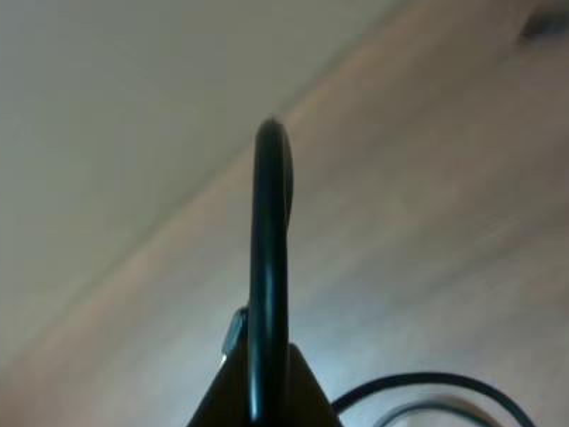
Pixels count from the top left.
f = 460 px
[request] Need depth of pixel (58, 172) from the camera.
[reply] 17.2 in
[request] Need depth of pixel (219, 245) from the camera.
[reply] 19.4 in
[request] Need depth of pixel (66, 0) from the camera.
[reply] 12.1 in
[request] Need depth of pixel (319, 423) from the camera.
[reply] 2.5 in
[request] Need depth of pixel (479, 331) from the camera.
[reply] 12.5 in
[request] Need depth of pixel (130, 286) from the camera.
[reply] 22.6 in
